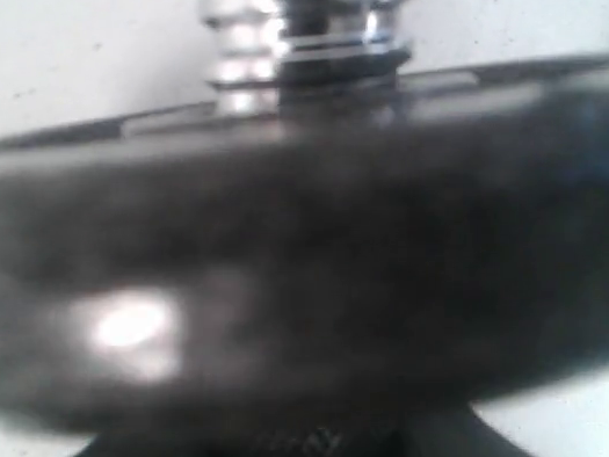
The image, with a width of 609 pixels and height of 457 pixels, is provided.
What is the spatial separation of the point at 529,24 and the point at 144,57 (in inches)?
3.84

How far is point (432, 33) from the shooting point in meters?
0.13

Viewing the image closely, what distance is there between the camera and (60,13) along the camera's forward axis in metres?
0.10

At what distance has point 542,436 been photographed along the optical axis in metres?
0.19

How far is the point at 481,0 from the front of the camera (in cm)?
13.6

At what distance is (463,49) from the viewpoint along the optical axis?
0.14m

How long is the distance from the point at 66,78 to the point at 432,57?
0.265ft

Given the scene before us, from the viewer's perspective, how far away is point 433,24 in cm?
13.2

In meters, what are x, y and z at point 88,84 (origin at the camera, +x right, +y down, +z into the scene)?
(-0.040, -0.027, 0.104)

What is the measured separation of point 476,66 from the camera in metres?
0.14

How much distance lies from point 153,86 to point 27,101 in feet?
0.07

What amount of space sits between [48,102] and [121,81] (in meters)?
0.01

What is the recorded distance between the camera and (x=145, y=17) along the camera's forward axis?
4.17 inches

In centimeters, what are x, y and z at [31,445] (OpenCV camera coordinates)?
(-5.5, 4.3, 11.7)

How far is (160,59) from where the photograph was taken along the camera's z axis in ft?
0.35

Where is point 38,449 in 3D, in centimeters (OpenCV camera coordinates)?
(-5.4, 4.4, 11.8)
